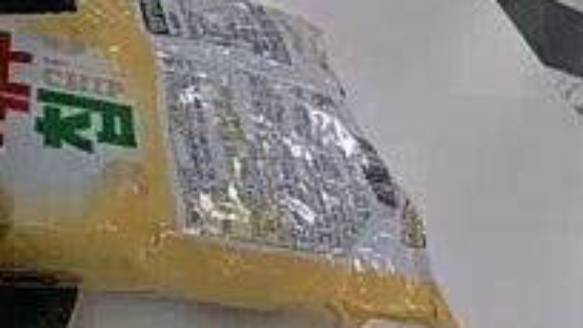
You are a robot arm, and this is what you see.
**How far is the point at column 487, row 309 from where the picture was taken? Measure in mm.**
310

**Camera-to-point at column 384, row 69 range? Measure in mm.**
431

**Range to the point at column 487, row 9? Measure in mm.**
608

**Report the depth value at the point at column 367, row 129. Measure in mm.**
370

